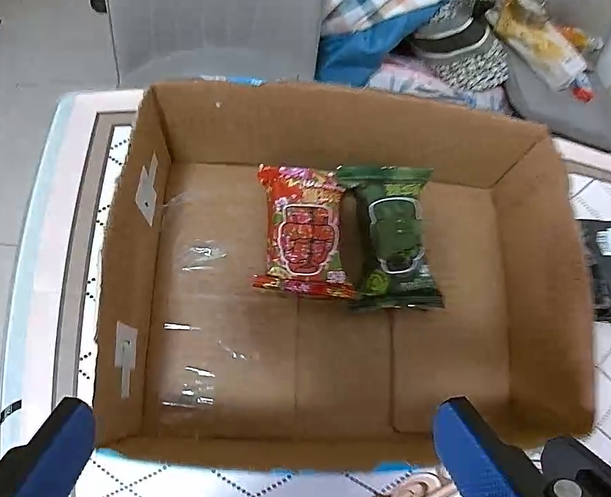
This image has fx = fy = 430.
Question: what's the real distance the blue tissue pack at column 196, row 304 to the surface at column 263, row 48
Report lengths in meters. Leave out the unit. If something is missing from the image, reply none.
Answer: none

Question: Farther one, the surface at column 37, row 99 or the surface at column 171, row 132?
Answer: surface at column 37, row 99

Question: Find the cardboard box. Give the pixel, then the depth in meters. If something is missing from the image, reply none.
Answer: column 544, row 292, 0.320 m

